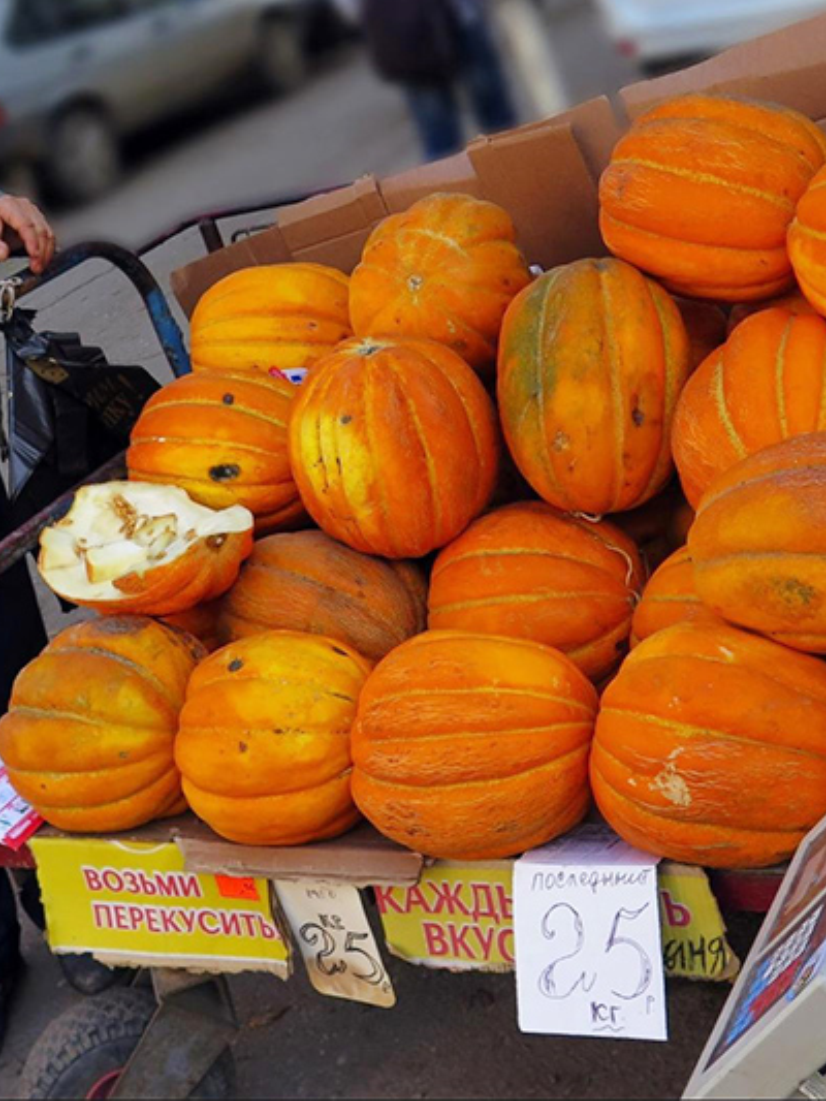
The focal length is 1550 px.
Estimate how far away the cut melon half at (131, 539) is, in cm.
264.3
